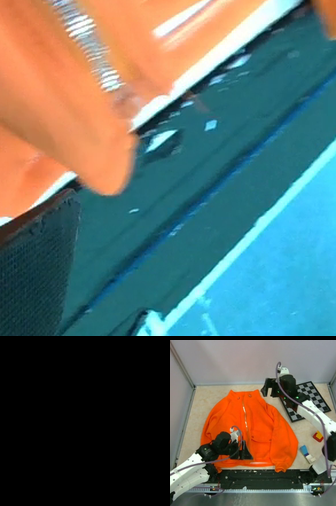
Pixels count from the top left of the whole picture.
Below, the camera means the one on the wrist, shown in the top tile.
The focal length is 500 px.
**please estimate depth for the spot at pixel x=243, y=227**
Roughly 0.333 metres from the viewpoint.

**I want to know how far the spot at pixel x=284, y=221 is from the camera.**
Close to 0.364 metres.

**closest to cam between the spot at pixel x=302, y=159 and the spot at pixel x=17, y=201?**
The spot at pixel x=17, y=201 is closer to the camera.

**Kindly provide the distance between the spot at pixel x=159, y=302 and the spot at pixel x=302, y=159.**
approx 0.140 metres

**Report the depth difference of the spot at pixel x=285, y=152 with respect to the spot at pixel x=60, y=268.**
Roughly 0.198 metres farther from the camera.

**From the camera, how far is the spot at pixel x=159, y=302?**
It's 0.304 metres away.

